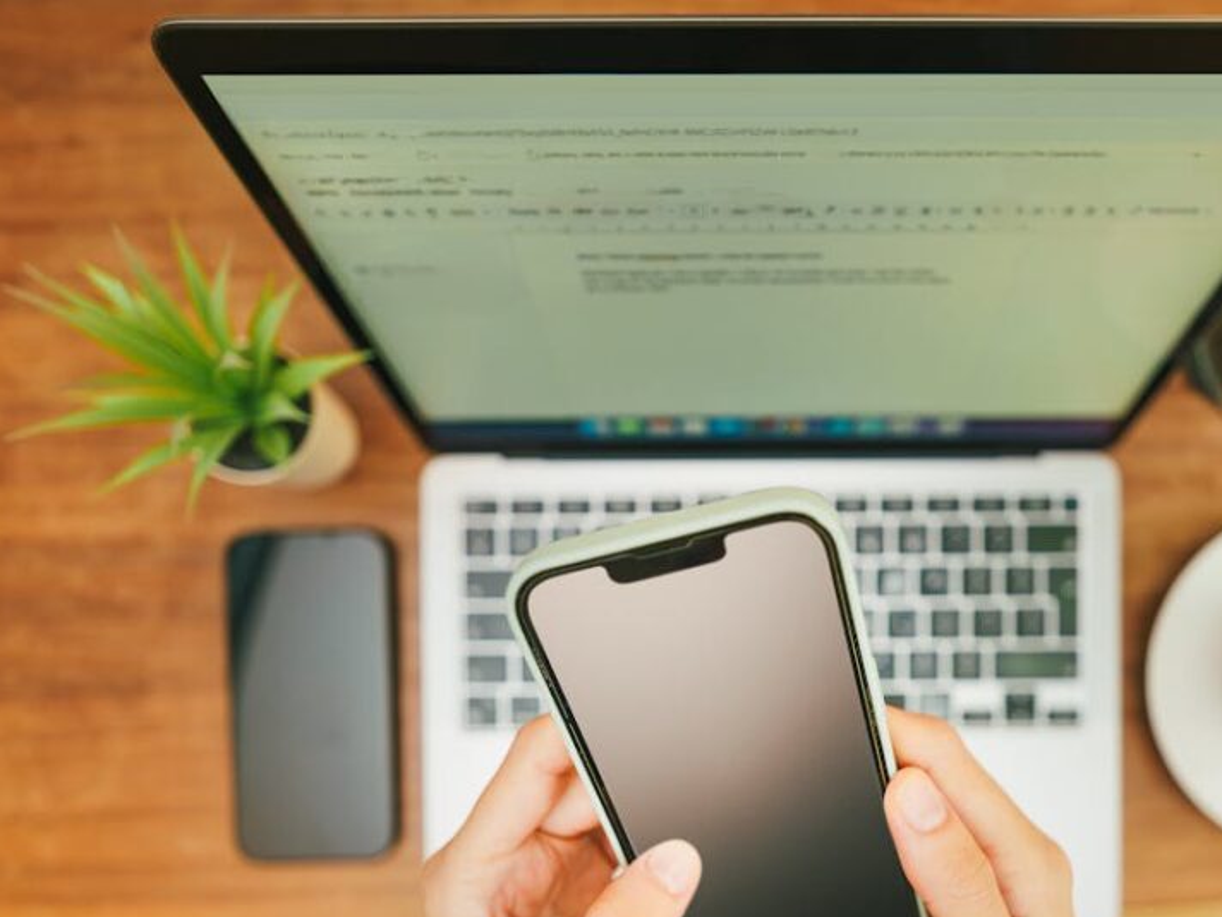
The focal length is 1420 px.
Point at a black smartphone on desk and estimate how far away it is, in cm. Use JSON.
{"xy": [314, 694], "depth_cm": 57.9}
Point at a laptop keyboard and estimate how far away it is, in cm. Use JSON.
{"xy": [912, 586], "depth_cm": 56.4}
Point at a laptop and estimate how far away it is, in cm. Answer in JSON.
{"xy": [790, 311], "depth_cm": 48.8}
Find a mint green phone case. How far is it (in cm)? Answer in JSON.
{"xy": [690, 528], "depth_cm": 41.5}
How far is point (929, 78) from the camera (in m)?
0.370
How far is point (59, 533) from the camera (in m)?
0.585
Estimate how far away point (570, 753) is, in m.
0.463
